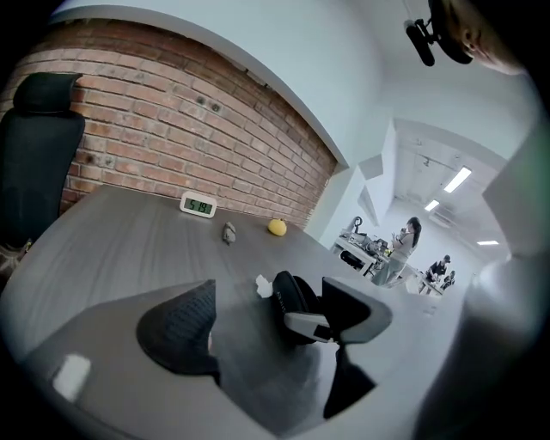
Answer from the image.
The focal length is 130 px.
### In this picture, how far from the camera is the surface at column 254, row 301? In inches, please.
9.8 inches

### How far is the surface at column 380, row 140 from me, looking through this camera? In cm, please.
81.1 centimetres

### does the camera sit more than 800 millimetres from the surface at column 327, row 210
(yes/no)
yes

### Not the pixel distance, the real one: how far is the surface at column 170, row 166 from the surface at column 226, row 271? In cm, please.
48.9 centimetres

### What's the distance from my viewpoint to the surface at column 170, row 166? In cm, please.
44.1 centimetres

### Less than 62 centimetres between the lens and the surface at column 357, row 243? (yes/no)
no

